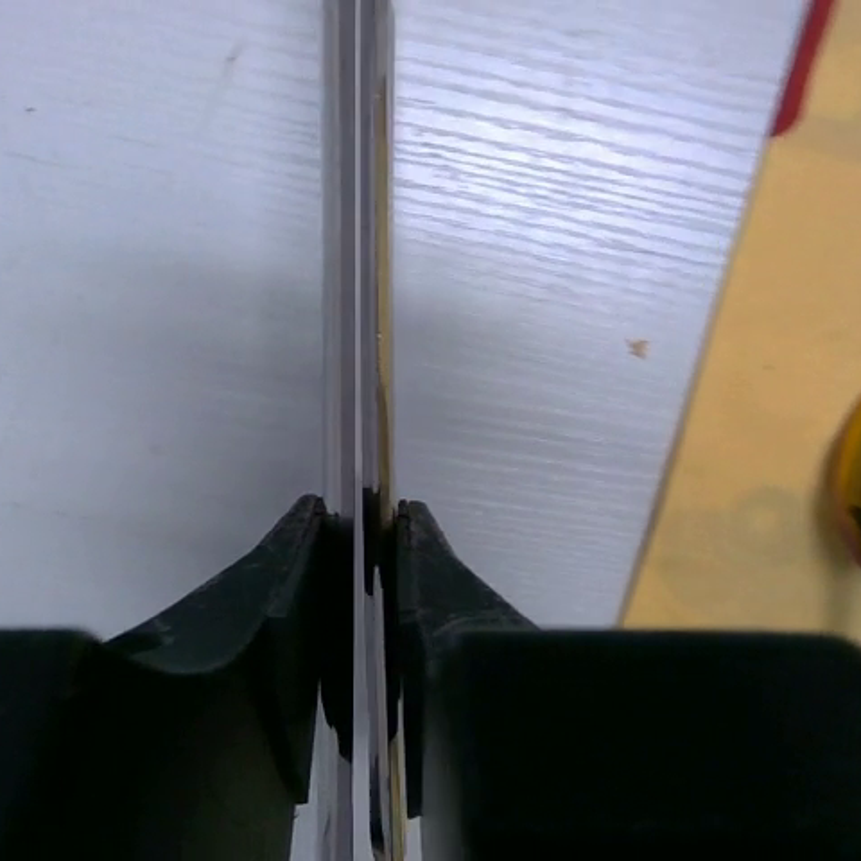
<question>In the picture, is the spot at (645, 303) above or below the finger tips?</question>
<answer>Above.</answer>
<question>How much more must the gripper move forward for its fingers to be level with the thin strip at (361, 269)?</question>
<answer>Approximately 4.8 centimeters.</answer>
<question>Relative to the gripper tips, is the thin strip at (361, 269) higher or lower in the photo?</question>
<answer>Higher.</answer>
